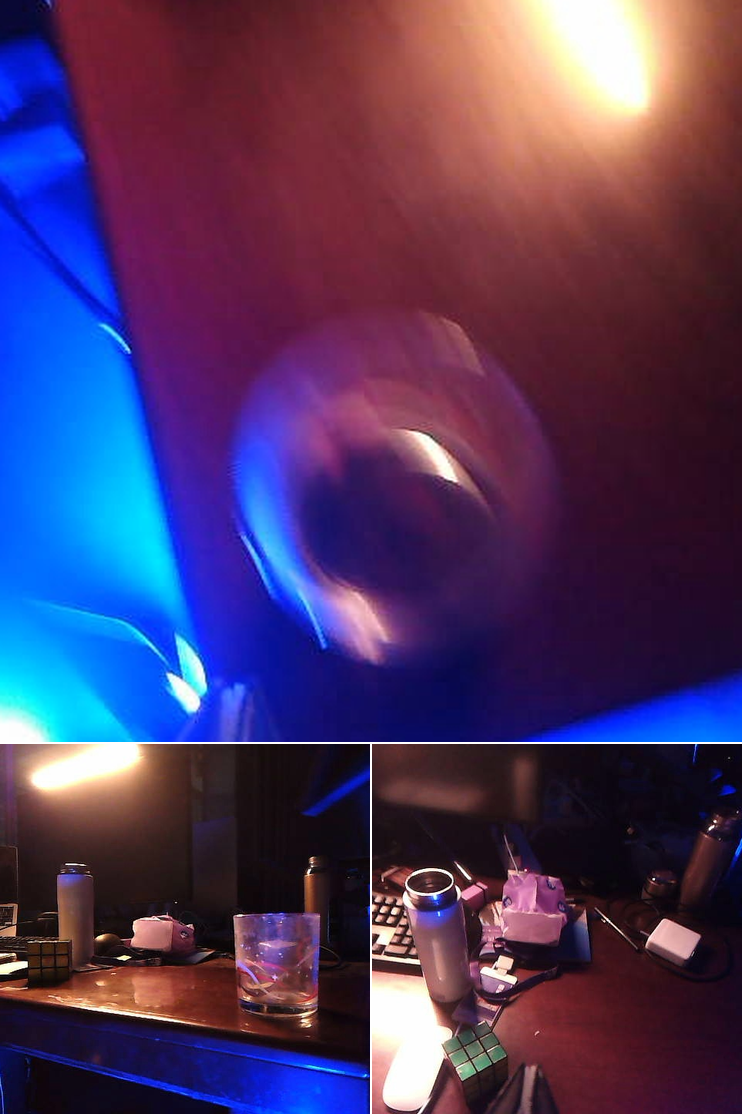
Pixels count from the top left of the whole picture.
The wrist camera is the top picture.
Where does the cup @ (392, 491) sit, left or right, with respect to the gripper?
right

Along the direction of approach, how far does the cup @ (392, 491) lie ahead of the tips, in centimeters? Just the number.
15.8

